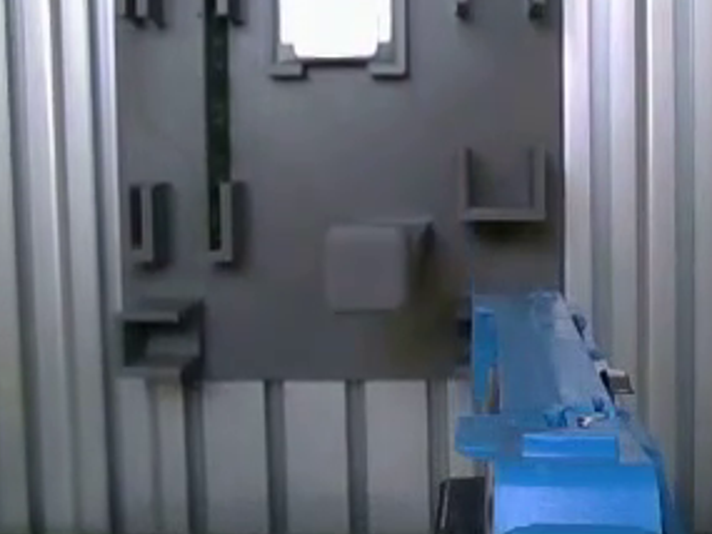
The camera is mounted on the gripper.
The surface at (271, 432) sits 0.491 m from the camera.
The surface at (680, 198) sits 0.457 m from the camera.
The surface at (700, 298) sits 0.458 m from the camera.
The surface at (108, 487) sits 0.503 m from the camera.
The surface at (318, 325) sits 0.477 m from the camera.
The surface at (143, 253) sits 0.461 m from the camera.
